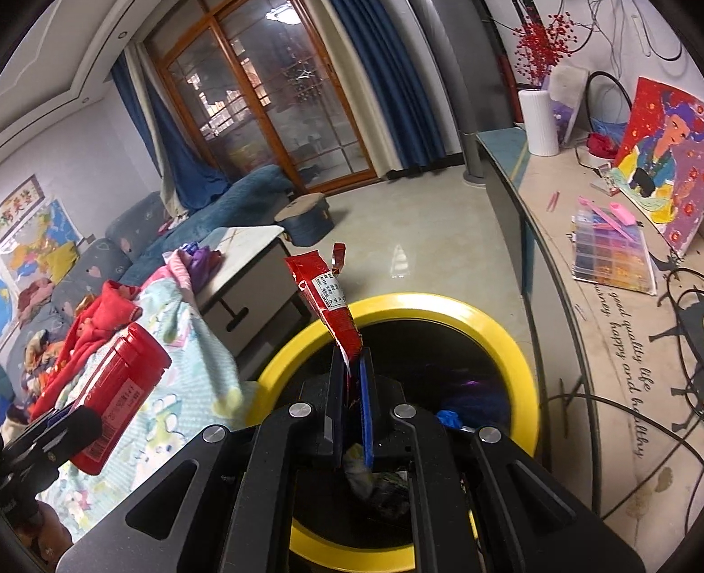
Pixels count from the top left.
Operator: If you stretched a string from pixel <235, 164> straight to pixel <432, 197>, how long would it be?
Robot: Around 206.4 centimetres
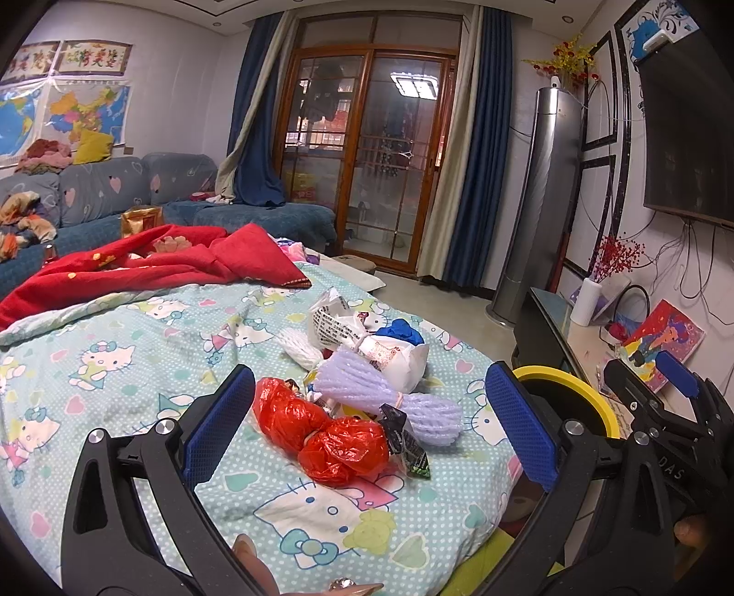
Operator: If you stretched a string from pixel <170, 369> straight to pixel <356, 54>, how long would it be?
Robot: Around 295.0 centimetres
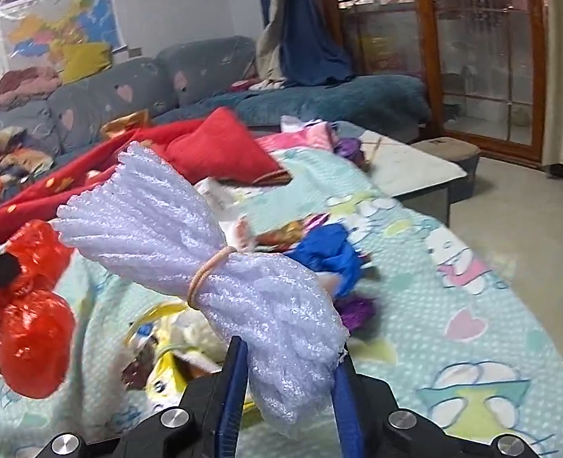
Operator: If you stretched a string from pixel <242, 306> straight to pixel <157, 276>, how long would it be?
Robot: Around 4.1 centimetres
